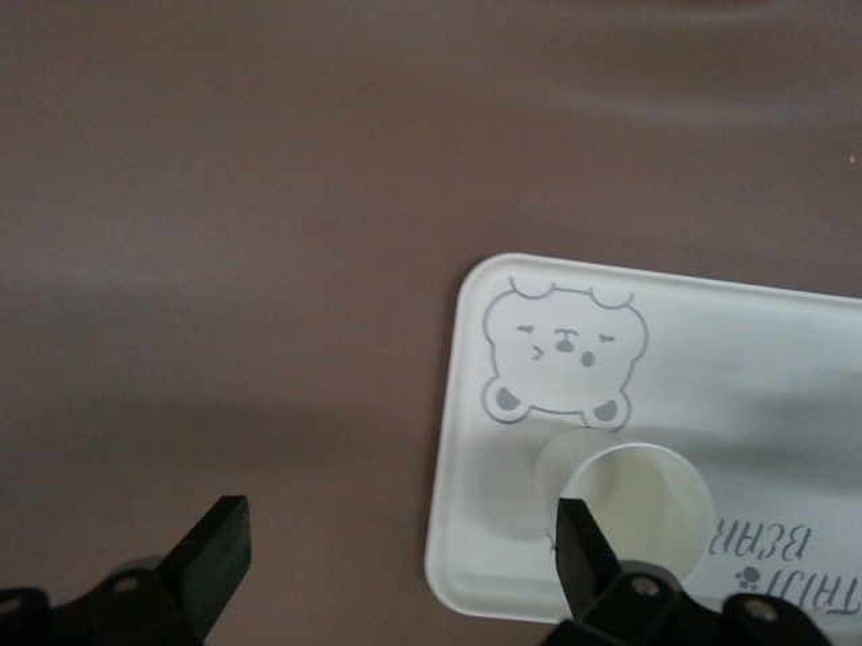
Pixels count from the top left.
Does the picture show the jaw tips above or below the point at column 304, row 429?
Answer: below
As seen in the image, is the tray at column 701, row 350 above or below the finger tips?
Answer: above
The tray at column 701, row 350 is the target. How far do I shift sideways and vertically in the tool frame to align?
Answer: right 0.176 meters, then up 0.034 meters
